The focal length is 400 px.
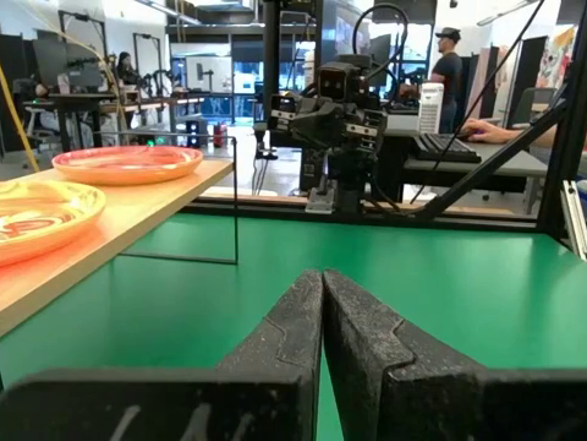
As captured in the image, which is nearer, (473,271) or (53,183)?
(53,183)

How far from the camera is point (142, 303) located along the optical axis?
0.474 meters

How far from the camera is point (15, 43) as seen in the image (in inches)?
167.08

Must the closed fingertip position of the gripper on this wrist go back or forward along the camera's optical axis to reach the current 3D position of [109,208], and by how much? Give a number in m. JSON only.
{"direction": "forward", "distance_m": 0.211}

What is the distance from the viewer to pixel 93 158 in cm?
45.8

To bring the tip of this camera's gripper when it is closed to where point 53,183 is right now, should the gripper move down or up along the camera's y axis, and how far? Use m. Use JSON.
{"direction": "up", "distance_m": 0.050}

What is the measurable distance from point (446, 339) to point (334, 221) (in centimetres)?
39.1

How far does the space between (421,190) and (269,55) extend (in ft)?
1.758

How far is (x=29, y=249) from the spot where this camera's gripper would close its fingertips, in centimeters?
19.5

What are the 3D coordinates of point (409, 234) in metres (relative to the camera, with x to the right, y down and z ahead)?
(0.210, 0.026, 0.726)

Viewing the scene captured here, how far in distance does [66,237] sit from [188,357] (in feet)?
0.615

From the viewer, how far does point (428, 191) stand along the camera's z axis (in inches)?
42.84

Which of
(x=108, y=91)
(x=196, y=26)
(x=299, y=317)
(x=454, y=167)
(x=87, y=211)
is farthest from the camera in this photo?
(x=196, y=26)

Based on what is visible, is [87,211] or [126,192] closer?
[87,211]

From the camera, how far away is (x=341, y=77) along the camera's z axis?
23.24 inches

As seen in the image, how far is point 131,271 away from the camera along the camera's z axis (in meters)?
0.553

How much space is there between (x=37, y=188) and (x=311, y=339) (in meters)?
0.323

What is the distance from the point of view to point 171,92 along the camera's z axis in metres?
4.530

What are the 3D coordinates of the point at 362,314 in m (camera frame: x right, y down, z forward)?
(0.014, 0.018, 0.078)

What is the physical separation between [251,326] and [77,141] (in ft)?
13.872

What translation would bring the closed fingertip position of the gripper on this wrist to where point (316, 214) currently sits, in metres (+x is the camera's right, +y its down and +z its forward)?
(0.036, -0.031, 0.675)

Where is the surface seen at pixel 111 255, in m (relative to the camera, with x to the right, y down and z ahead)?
(-0.119, 0.023, 0.257)

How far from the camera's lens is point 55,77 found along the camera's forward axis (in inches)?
138.86

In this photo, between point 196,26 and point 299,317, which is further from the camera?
point 196,26

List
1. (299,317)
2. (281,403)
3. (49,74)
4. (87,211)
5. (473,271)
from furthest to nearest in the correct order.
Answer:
(49,74) > (473,271) > (87,211) > (299,317) > (281,403)

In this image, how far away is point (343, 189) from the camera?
78.3 cm

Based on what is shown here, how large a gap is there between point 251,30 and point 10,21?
9.552ft
